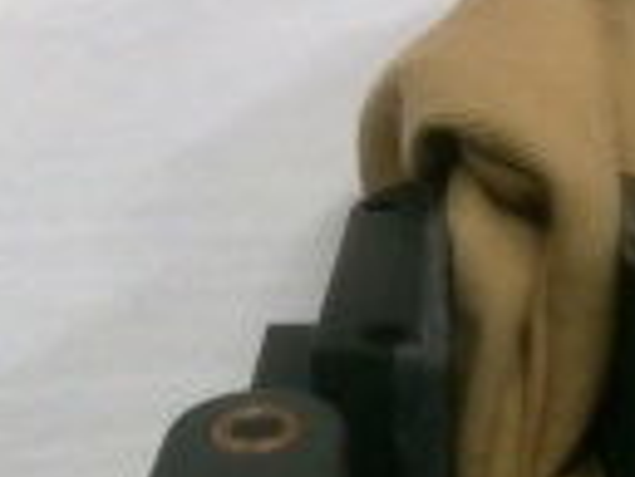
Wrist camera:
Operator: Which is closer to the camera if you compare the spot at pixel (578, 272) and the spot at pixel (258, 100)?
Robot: It's the spot at pixel (578, 272).
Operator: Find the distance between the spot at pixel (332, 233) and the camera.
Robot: The depth is 11.5 centimeters.
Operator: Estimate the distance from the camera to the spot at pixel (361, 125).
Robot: Around 11.4 centimeters.
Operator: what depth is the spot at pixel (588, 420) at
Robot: 9.0 centimeters, roughly.
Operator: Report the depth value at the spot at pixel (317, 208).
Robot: The depth is 11.7 centimeters.
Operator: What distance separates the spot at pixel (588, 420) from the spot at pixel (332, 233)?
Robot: The distance is about 3.7 centimeters.
